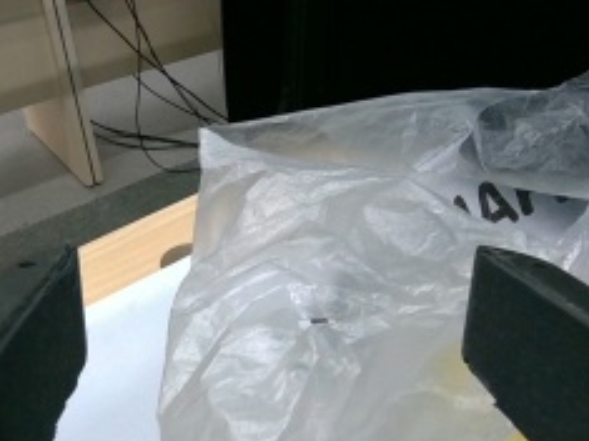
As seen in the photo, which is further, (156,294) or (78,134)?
(78,134)

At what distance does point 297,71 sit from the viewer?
1458 mm

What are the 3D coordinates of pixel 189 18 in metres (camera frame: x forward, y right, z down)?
(1.705, -0.336, -0.637)

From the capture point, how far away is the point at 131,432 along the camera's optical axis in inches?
12.60

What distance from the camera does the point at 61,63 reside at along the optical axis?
152.0 centimetres

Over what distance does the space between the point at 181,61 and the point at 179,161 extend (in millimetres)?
360

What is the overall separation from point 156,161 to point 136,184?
0.151 meters

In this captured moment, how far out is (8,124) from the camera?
7.142ft

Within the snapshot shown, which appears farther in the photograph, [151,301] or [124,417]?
[151,301]

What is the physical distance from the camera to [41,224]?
162.4 centimetres

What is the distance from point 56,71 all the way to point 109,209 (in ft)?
1.462

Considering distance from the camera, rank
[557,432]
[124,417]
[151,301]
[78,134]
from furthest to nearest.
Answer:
[78,134], [151,301], [124,417], [557,432]

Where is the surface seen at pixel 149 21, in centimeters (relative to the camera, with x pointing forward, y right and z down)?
(161.1, -44.0, -60.0)

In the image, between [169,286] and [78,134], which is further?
[78,134]

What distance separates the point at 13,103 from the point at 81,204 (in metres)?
0.386

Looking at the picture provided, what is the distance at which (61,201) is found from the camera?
1.723 m

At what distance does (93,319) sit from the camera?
394mm

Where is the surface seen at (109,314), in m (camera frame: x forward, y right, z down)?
(0.400, -0.142, 0.072)

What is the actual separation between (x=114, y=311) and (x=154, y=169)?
1.565 meters

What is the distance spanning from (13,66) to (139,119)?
0.643 metres

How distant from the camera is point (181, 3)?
1.662 meters

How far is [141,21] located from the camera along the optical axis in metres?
1.593

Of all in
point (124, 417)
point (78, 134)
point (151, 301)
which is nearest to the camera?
point (124, 417)
